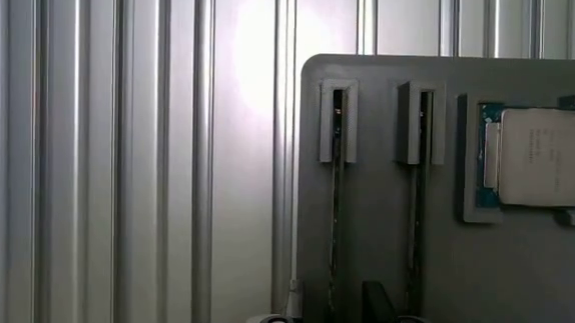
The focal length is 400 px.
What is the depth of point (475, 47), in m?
0.190
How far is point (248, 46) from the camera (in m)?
0.193
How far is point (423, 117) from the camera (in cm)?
16.4
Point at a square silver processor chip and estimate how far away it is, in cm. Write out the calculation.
Location: (543, 140)
Opposite edges: (541, 206), (544, 108)
Apparent size = √((544 − 541)² + (206 − 108)²) = 98 px
True size ≈ 4.3 cm
Depth = focal length × true size / apparent size = 400 × 4.3 / 98 = 17.6 cm
